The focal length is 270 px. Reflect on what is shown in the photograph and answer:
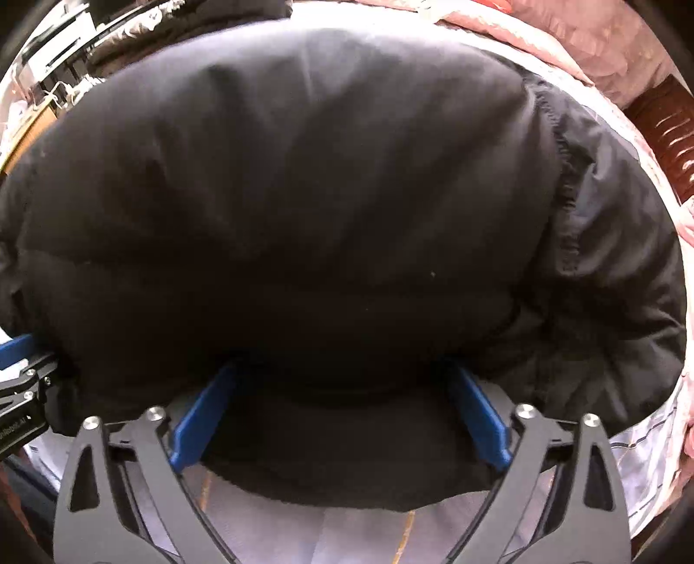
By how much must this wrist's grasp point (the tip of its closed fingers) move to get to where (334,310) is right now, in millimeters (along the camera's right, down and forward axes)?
(-4, -28, -49)

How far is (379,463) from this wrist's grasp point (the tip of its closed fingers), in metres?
0.055

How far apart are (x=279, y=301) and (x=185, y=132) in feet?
0.182

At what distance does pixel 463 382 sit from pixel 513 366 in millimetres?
27

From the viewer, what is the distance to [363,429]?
0.100 metres

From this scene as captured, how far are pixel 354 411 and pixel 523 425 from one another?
0.069 metres

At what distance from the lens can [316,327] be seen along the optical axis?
82 mm

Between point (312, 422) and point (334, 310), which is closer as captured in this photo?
point (334, 310)

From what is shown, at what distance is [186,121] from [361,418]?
0.122 metres

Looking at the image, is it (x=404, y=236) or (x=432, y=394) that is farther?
(x=432, y=394)

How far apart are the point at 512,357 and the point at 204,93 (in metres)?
0.142

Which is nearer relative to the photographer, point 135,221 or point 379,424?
point 135,221

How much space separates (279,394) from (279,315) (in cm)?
4.9

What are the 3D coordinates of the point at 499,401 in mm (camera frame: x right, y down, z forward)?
(53, 40, 73)

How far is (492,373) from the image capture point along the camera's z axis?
0.317ft

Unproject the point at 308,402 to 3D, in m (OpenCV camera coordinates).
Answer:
(-0.015, 0.051, 0.107)

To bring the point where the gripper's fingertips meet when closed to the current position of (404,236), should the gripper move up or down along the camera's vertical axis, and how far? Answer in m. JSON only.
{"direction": "up", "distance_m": 0.049}

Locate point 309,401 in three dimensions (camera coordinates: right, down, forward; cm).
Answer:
(-1.4, 5.1, 10.7)

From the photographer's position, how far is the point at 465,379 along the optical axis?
0.089 metres

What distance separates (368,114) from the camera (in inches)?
2.27

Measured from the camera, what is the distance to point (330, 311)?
0.080 metres

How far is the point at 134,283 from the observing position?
6.3 cm

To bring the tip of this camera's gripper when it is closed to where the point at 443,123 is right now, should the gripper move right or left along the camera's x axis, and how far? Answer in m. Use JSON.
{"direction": "right", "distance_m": 0.026}

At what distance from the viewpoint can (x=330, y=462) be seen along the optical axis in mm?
95

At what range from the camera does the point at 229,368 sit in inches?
3.71
